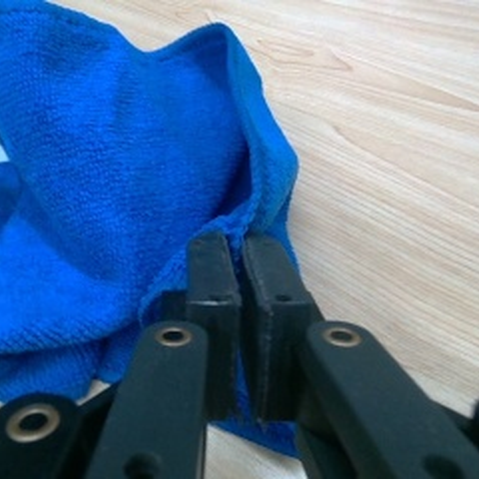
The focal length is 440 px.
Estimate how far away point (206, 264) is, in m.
0.088
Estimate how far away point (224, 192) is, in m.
0.146
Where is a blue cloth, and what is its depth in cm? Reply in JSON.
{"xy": [154, 158], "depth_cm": 14.4}
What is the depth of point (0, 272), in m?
0.139
